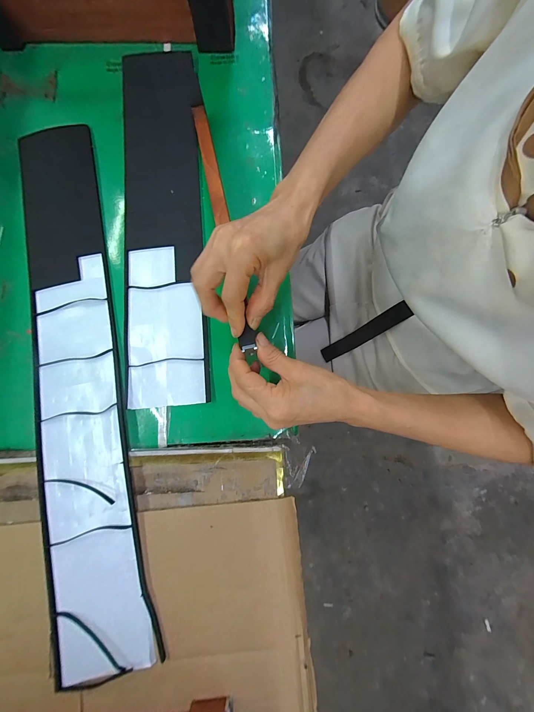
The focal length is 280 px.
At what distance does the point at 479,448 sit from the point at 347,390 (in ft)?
0.434

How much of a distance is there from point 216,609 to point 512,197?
41.9cm

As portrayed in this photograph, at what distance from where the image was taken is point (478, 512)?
36.19 inches

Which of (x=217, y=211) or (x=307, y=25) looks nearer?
(x=217, y=211)

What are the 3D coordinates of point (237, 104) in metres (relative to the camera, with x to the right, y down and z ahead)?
(-0.041, -0.353, 0.394)

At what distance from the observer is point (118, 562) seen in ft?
0.946

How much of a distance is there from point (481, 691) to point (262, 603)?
1138 mm

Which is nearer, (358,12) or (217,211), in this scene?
(217,211)

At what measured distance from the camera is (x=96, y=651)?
0.278 metres

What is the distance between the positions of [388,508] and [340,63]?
1840 millimetres

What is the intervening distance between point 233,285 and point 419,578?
3.627 ft

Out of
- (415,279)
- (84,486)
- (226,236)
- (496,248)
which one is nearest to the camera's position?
(496,248)

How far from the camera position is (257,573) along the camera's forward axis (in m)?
0.287

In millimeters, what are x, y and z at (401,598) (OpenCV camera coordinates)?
(406, 736, 851)

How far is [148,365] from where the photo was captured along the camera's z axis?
329 mm

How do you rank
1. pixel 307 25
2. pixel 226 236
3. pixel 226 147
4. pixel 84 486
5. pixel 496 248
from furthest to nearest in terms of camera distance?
1. pixel 307 25
2. pixel 226 147
3. pixel 84 486
4. pixel 226 236
5. pixel 496 248

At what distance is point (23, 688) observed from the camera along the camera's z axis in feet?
0.902

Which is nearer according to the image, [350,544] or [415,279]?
[415,279]

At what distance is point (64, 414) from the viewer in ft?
1.033

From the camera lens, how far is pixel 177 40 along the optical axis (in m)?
0.409

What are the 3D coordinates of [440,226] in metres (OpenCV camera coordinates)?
(0.124, -0.093, 0.200)

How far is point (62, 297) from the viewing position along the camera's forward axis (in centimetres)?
34.3

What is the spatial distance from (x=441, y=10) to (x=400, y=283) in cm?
18.3
